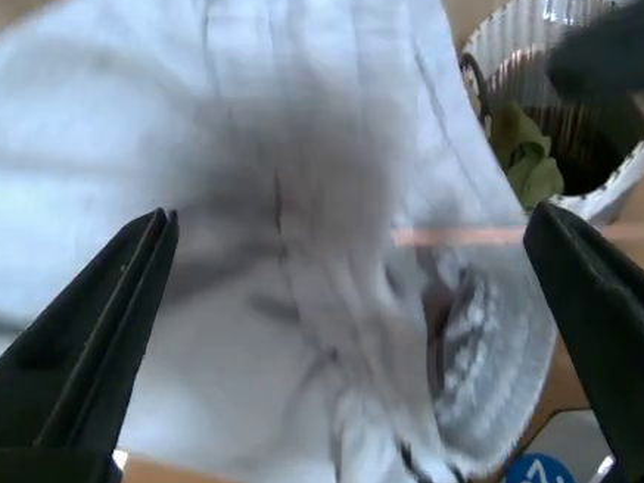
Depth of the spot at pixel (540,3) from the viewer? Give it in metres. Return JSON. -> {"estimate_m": 1.04}
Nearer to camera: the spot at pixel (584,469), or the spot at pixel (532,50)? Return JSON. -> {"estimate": "spot at pixel (584,469)"}
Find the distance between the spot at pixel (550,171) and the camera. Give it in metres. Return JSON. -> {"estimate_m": 0.76}
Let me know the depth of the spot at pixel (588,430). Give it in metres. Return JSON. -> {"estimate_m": 0.75}
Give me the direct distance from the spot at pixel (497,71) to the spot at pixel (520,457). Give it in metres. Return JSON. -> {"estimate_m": 0.80}
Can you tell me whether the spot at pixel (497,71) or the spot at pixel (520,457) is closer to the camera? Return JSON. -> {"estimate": "spot at pixel (520,457)"}
